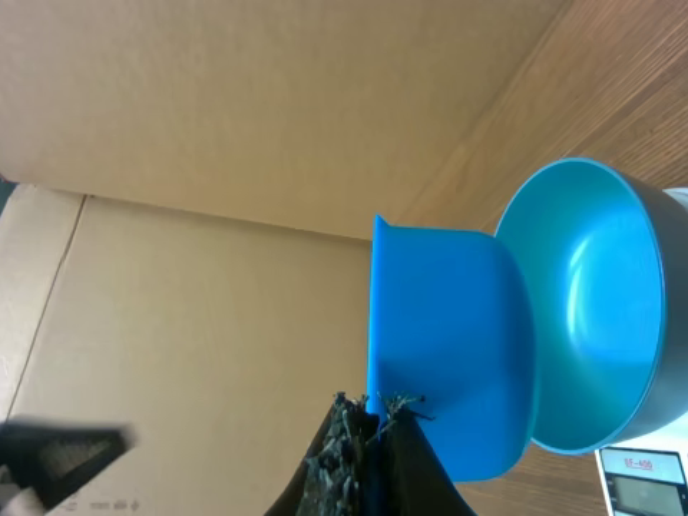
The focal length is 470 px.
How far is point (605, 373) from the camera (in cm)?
30.6
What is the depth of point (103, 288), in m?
0.846
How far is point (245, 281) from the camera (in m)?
0.938
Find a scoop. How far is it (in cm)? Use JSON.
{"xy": [445, 359], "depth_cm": 9.9}
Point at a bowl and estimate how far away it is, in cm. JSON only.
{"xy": [602, 316], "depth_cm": 31.4}
